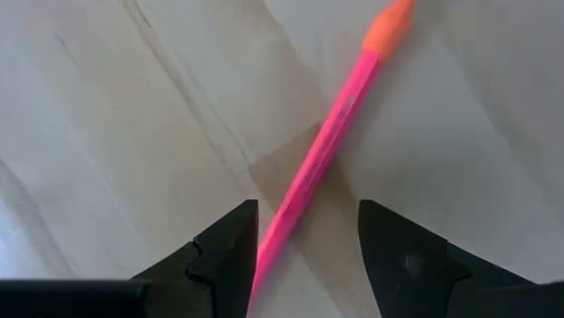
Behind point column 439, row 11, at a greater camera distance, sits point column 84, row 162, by 2.1 centimetres.
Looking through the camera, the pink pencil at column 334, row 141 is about 11.6 centimetres away.
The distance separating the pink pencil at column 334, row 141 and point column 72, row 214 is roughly 10.9 centimetres.
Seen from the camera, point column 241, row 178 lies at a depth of 12.3 centimetres.
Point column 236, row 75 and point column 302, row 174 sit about 4.4 centimetres from each other.
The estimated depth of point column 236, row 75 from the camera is 12.1 centimetres.
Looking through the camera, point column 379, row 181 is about 11.7 centimetres away.
